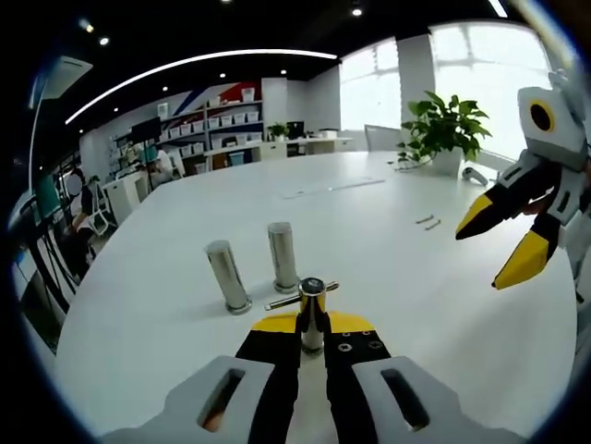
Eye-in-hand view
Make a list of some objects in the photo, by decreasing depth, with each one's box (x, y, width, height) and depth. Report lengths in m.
- white plastic bin: [235, 134, 12, 11]; 4.400 m
- white plastic bin: [247, 111, 12, 12]; 4.303 m
- white plastic bin: [234, 113, 12, 11]; 4.166 m
- white plastic bin: [221, 116, 12, 11]; 4.055 m
- white plastic bin: [241, 88, 14, 14]; 4.007 m
- white plastic bin: [208, 117, 12, 13]; 3.936 m
- white plastic bin: [192, 120, 12, 13]; 3.827 m
- white plastic bin: [180, 124, 12, 12]; 3.734 m
- green potted plant: [268, 122, 21, 20]; 2.987 m
- gray office chair: [365, 125, 38, 27]; 1.259 m
- green potted plant: [397, 92, 94, 84]; 0.567 m

